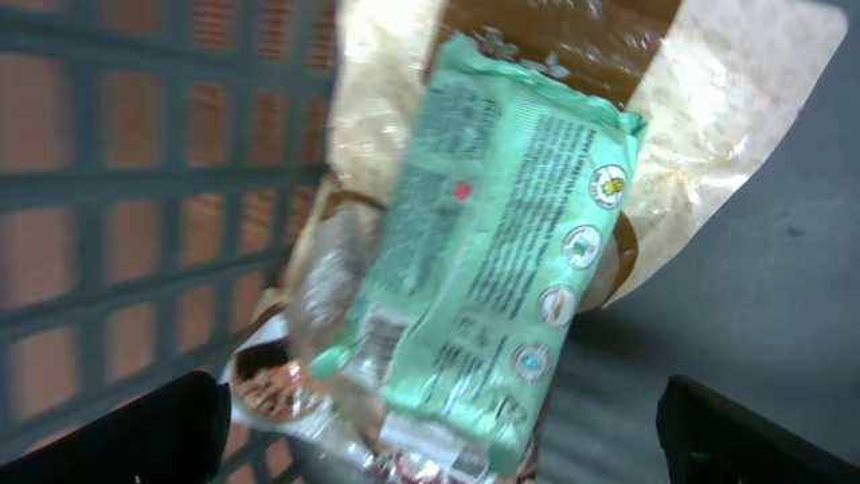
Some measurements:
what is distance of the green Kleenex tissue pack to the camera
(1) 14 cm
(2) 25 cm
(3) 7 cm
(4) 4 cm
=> (1) 14 cm
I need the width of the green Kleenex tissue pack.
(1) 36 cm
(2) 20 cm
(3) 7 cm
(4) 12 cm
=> (3) 7 cm
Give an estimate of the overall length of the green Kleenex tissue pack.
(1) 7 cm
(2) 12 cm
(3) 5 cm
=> (2) 12 cm
